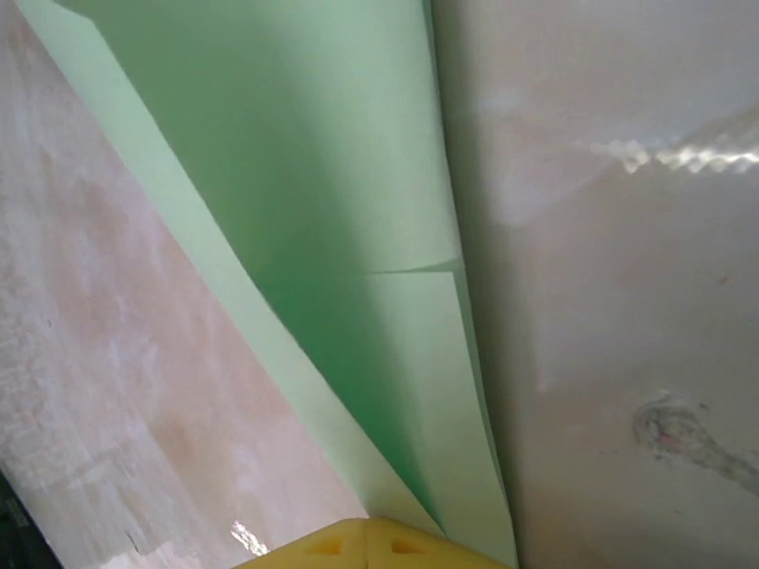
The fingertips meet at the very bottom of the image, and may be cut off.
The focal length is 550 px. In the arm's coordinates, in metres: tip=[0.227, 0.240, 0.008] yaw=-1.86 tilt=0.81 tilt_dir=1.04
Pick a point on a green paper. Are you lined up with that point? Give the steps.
Green paper: at (275, 124)
Going straight down, the gripper lands at: (375, 545)
Gap right in the image ≈ -0.019 m
Gap up in the image ≈ 0.068 m
Image right, in the arm's axes = (cos(yaw), sin(yaw)) = (cos(-1.86), sin(-1.86)) = (-0.285, -0.958)
Image up, in the arm's axes = (-sin(yaw), cos(yaw)) = (0.958, -0.285)
Move = gap right · image right + gap up · image up = -0.019 · (-0.285, -0.958) + 0.068 · (0.958, -0.285) = (0.071, -0.001) m
Target = tip + move = (0.227, 0.240) + (0.071, -0.001) = (0.298, 0.239) m
Length of the move = √(0.071² + (-0.001)²) = 0.071 m
Lined up (within 0.02 m)? 0.071 ≥ 0.02, so no
